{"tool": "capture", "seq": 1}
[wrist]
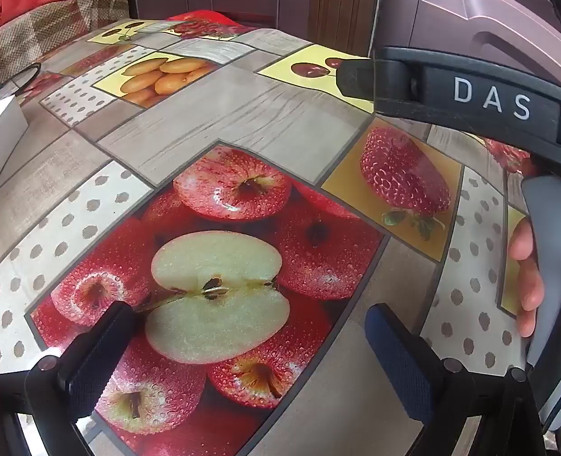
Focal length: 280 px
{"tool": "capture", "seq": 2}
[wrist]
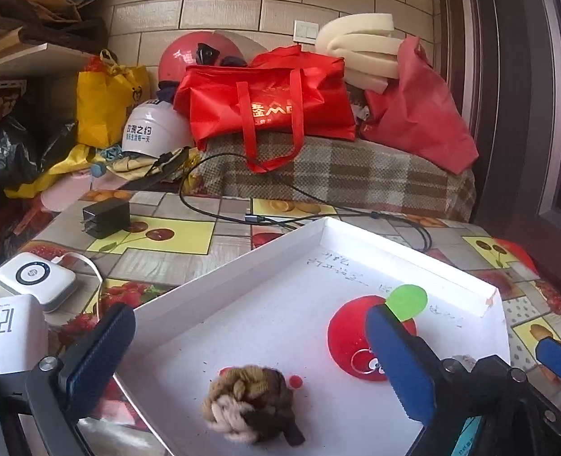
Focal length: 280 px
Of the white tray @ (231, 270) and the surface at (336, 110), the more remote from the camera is the surface at (336, 110).
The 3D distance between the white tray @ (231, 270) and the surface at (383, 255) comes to 190 millimetres.
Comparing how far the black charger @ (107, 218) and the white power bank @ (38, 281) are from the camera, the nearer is the white power bank.
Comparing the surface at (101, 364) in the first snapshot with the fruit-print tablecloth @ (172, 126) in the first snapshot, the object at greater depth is the fruit-print tablecloth @ (172, 126) in the first snapshot.
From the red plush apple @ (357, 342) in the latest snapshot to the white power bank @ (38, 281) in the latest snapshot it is 282 millimetres.
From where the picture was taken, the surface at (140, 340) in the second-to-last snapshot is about 98 millimetres away.
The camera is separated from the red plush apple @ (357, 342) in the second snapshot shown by 167 millimetres.
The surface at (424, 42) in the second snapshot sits 792 millimetres from the camera.
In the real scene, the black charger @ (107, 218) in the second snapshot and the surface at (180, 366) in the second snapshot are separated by 246 millimetres, point to point.
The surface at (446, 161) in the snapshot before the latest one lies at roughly 184 millimetres from the camera.
